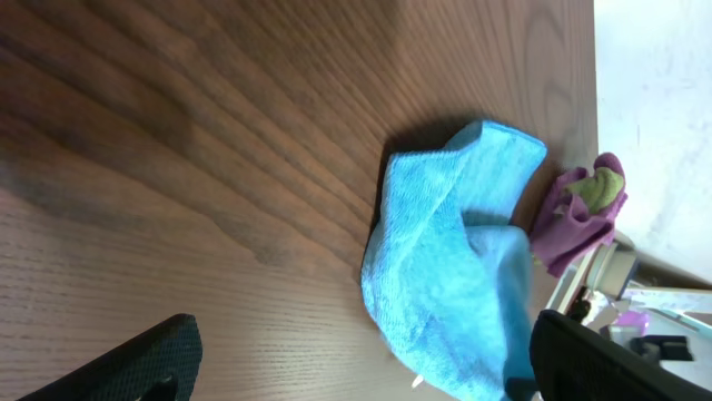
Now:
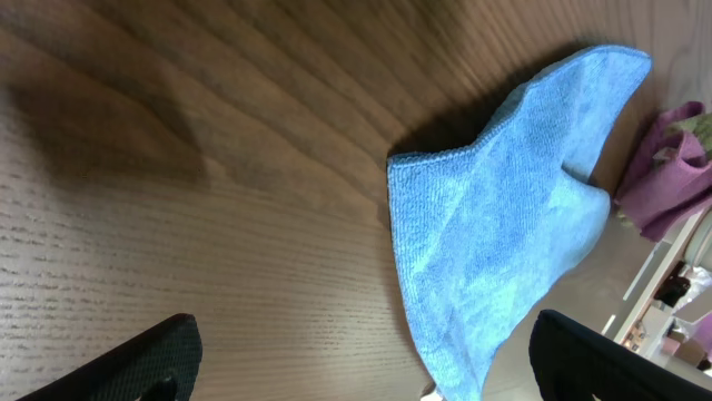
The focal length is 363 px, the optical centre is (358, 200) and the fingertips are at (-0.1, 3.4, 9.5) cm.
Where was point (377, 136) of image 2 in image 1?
[356, 219]
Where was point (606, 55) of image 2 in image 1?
[515, 137]
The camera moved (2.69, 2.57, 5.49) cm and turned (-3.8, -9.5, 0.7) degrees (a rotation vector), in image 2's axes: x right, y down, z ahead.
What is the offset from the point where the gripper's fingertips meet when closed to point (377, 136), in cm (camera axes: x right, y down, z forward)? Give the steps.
Match in image 1: (356, 219)
Lens distortion: small
With the camera's turn undone = (356, 219) rotated by (3.8, 9.5, -0.7) degrees = (417, 195)
Disparity in y = 195 − 136 = 59 px
Pixels from centre = 195 − 200 = -5 px
Depth = (focal length × move down − pixels from centre × move ahead) ÷ disparity = (363 × 2.57 − (-5) × 5.49) ÷ 59 = (932.91 − (-27.45)) ÷ 59 = 960.36 ÷ 59 = 16.3 cm
Right of the camera = (x − centre x) × depth ÷ focal length = (377 − 358) × 16.3 ÷ 363 = 0.9 cm
Down from the camera = (y − centre y) × depth ÷ focal length = (136 − 200) × 16.3 ÷ 363 = -2.9 cm
Offset = (right, down, depth) − fingertips = (0.9, -2.9, 16.3) − (-0.1, 3.4, 9.5) = (1.0, -6.3, 6.8) cm
Between the fingers? no
